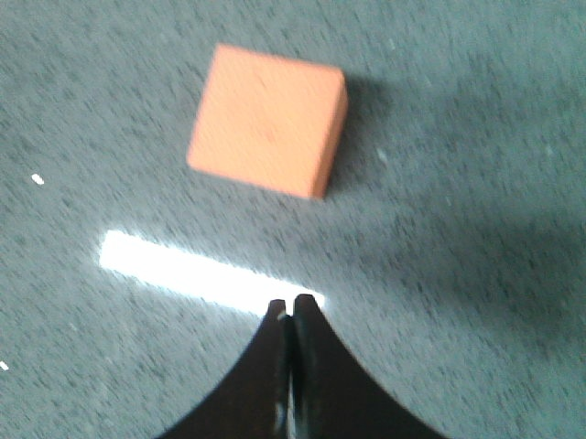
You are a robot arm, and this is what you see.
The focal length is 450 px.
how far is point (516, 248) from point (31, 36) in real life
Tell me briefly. Roughly 320 mm.
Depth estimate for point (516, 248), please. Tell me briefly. Approximately 246 mm.
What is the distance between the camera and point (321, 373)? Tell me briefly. Estimated at 78 mm.
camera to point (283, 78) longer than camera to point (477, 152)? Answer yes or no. no
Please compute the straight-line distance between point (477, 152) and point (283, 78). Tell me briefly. I'd say 120 mm.
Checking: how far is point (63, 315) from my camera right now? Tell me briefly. 283 mm.
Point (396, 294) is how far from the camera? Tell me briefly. That's 255 mm.
